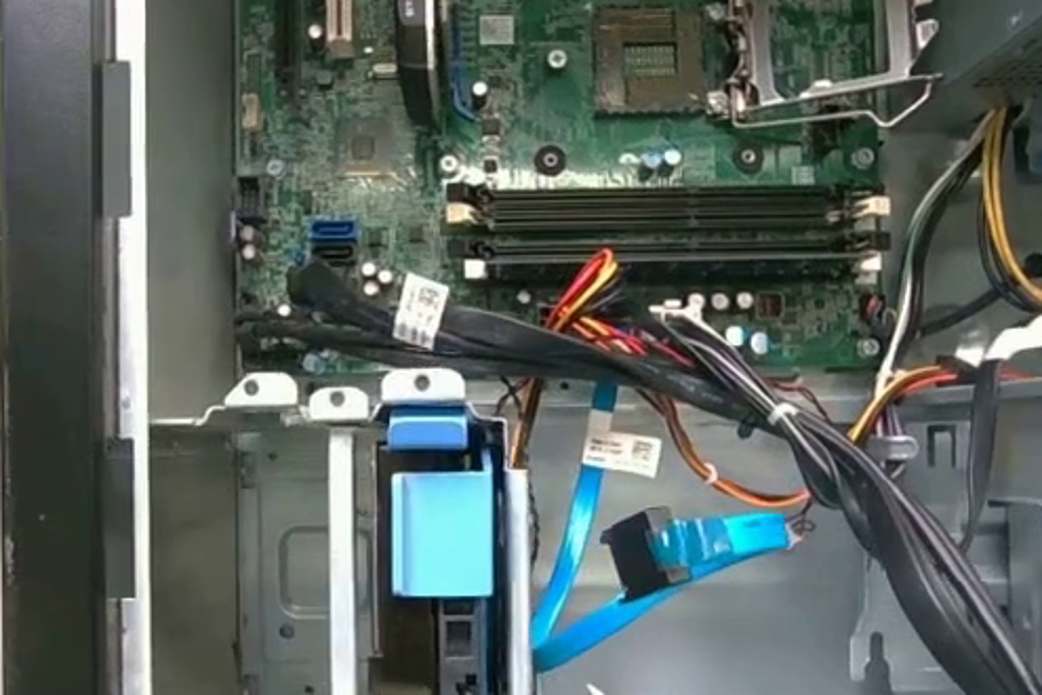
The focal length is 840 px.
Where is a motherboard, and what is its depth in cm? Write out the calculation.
Position in the image: (483, 95)
Edges: (238, 137), (878, 137)
Apparent span = 878 - 238 = 640 px
True span ≈ 24.3 cm
Distance from the camera = focal length × true span / apparent span = 840 × 24.3 / 640 = 31.9 cm
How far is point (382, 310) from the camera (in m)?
0.25
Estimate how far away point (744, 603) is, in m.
0.33
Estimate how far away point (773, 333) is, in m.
0.31
